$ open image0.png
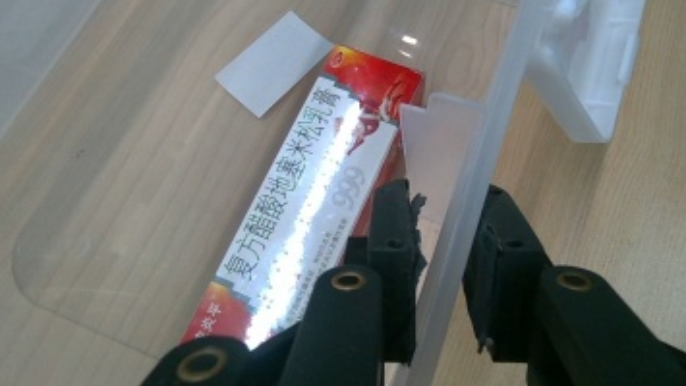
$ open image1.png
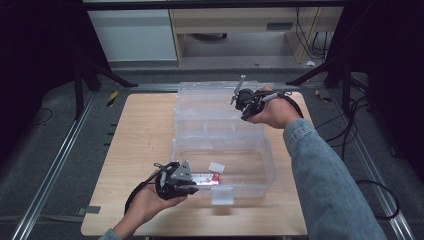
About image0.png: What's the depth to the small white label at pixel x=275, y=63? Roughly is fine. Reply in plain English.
Depth: 21 centimetres.
